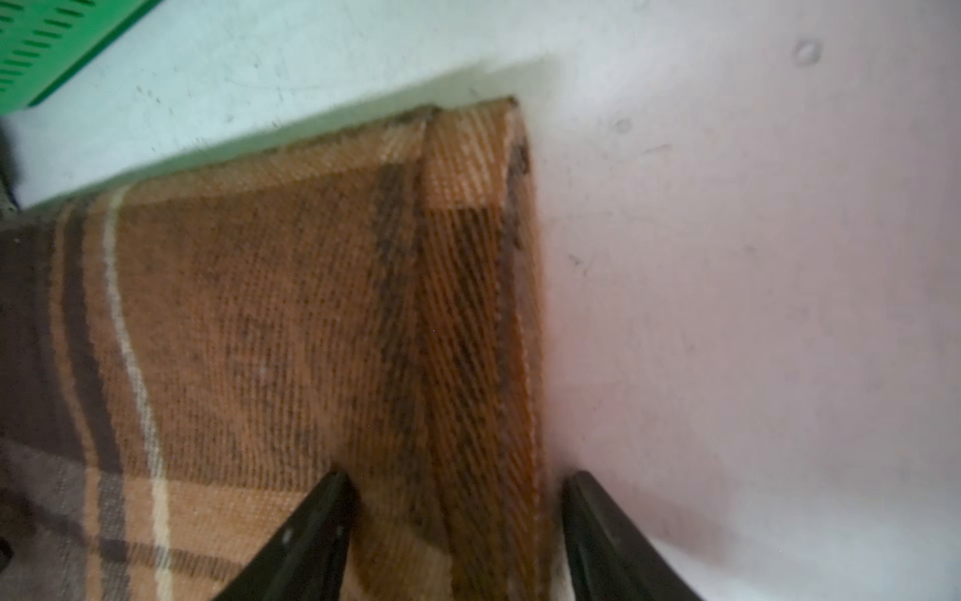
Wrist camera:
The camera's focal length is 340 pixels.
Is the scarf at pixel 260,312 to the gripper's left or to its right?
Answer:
left
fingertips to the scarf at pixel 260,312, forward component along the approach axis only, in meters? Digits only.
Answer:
0.015
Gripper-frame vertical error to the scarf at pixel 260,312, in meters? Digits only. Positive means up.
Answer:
0.045
